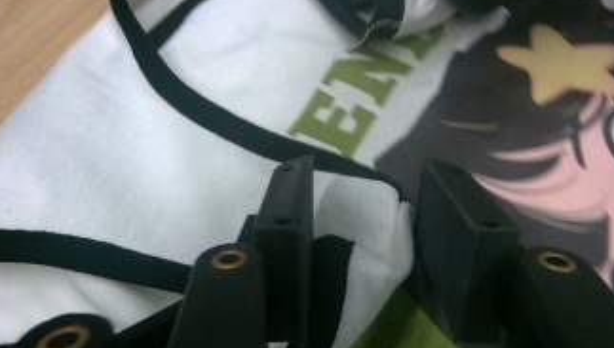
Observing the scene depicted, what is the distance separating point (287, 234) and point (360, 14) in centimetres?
10.6

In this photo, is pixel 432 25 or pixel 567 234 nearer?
pixel 567 234

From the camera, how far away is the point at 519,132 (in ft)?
0.40

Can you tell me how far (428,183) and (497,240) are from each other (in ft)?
0.08

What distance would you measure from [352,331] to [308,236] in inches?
0.91

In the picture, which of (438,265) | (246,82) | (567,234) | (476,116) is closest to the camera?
(438,265)

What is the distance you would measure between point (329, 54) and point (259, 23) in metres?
0.03

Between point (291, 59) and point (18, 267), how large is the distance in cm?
10.2

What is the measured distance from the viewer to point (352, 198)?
97 millimetres

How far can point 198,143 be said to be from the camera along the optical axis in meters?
0.14

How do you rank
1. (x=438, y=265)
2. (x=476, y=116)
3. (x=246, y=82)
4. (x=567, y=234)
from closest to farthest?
(x=438, y=265) → (x=567, y=234) → (x=476, y=116) → (x=246, y=82)

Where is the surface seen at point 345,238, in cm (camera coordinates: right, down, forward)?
(0.8, 1.4, 8.9)

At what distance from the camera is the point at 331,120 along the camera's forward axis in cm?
13.5

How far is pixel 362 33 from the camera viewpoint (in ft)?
0.48

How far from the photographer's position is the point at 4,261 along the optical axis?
10.0 cm

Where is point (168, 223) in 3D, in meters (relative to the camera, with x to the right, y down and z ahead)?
(-0.041, 0.015, 0.125)

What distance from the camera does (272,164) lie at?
0.13 meters

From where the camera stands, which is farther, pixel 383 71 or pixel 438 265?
pixel 383 71

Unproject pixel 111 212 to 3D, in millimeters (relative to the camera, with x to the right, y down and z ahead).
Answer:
(-59, 11, 127)

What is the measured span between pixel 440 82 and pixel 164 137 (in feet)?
0.31

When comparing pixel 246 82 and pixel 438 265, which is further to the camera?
pixel 246 82

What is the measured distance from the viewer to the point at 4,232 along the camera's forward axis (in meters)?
0.10

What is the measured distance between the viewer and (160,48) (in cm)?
16.3
